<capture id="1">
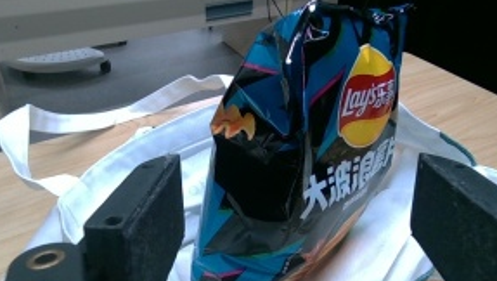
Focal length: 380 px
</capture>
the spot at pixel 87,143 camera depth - 0.44 m.
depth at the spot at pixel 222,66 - 1.95 m.
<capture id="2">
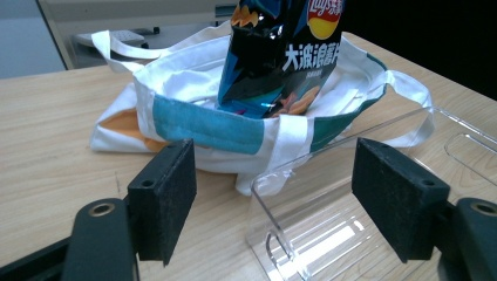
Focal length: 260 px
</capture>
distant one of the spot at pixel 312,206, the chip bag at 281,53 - The spot at pixel 312,206.
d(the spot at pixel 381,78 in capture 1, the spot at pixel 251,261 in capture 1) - 0.12 m.
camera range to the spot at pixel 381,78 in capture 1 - 0.20 m.
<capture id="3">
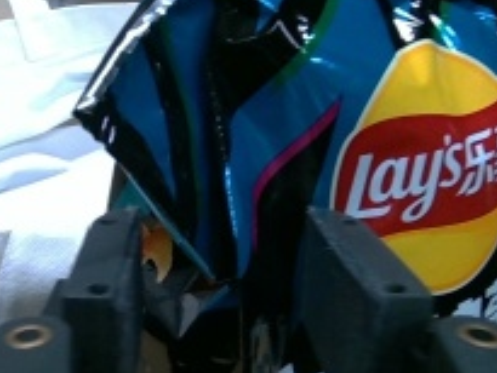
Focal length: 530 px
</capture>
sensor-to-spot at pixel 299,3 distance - 0.11 m.
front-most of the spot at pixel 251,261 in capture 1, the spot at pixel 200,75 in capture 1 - The spot at pixel 251,261 in capture 1.
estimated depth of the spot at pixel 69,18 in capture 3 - 0.35 m.
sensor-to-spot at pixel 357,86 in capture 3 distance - 0.12 m.
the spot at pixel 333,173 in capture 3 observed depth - 0.12 m.
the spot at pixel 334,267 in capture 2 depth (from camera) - 0.22 m.
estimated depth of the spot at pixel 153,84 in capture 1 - 1.78 m.
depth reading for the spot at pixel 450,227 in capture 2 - 0.06 m.
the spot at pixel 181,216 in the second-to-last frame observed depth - 0.09 m.
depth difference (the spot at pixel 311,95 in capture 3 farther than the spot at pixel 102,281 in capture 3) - 0.03 m.
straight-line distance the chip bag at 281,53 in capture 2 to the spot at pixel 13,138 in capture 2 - 0.33 m.
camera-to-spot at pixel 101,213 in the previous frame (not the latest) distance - 0.06 m.
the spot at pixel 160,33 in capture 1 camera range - 1.45 m.
